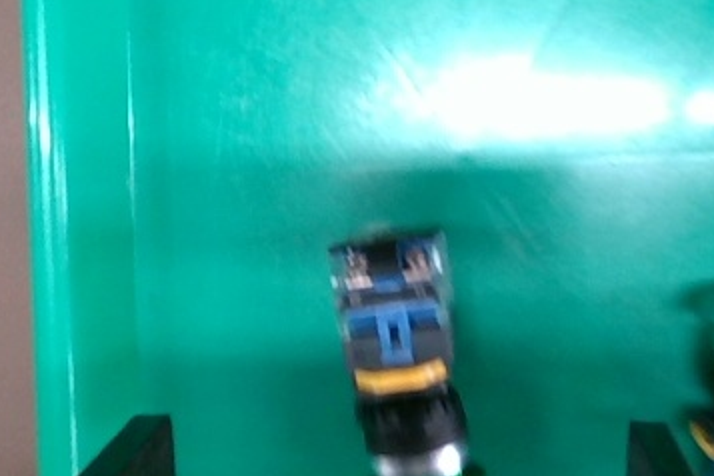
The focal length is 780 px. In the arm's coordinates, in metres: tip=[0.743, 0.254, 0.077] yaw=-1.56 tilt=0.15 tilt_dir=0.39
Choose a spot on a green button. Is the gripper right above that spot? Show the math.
Green button: pixel (401, 367)
Going straight down, the gripper lands at: (426, 385)
Gap right in the image ≈ -0.007 m
Gap up in the image ≈ 0.005 m
Image right, in the arm's axes = (cos(yaw), sin(yaw)) = (cos(-1.56), sin(-1.56)) = (0.011, -1.000)
Image up, in the arm's axes = (-sin(yaw), cos(yaw)) = (1.000, 0.011)
Move = gap right · image right + gap up · image up = -0.007 · (0.011, -1.000) + 0.005 · (1.000, 0.011) = (0.005, 0.007) m
Goal = tip + move = (0.743, 0.254) + (0.005, 0.007) = (0.748, 0.261) m
Length of the move = √(0.005² + 0.007²) = 0.009 m
Lined up (within 0.02 m)? 0.009 < 0.02, so yes
